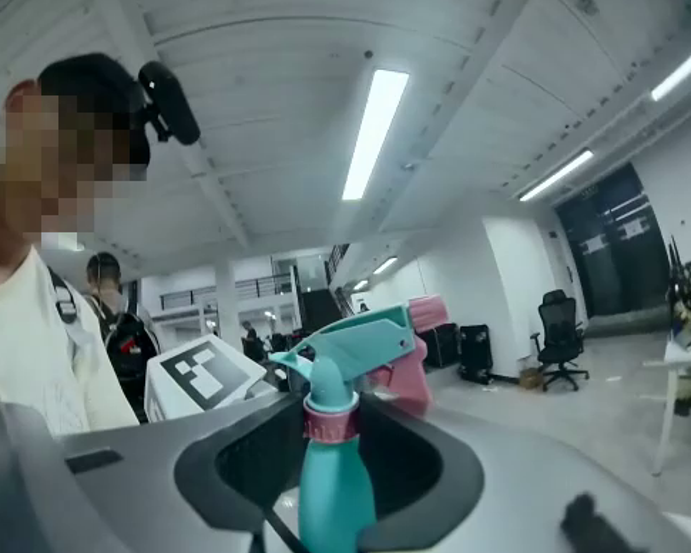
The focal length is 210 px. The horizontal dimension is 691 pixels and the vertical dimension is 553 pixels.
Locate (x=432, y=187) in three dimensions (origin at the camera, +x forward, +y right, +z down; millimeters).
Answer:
(2877, 1243, -1274)

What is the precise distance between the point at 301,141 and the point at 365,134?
2.251ft

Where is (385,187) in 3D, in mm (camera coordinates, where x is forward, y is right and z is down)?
(2702, 525, -1163)

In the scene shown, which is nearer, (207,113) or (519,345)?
(207,113)

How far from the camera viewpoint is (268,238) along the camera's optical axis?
3309 mm

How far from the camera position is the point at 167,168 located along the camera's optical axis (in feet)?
5.02

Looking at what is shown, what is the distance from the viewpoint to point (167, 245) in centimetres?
272.7

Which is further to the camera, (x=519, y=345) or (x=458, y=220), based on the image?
(x=458, y=220)

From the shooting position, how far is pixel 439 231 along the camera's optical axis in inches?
151.99

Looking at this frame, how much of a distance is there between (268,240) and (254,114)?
213.5 cm

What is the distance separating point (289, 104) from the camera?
136.3 centimetres

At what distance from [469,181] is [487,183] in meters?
0.41

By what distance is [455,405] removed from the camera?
8.001ft

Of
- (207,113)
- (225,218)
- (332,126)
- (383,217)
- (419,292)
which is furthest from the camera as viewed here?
(419,292)

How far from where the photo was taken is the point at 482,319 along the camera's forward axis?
3.09 meters

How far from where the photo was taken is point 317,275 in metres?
6.34

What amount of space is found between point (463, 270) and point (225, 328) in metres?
3.92

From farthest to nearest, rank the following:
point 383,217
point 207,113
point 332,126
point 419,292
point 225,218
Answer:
point 419,292 → point 383,217 → point 225,218 → point 332,126 → point 207,113

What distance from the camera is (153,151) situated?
1.30 m

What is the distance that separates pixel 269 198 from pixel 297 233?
1.01 meters

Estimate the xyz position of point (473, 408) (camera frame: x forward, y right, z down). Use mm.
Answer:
(2211, 1629, 1618)

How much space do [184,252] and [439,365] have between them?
4.79 metres

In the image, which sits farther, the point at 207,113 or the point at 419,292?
the point at 419,292
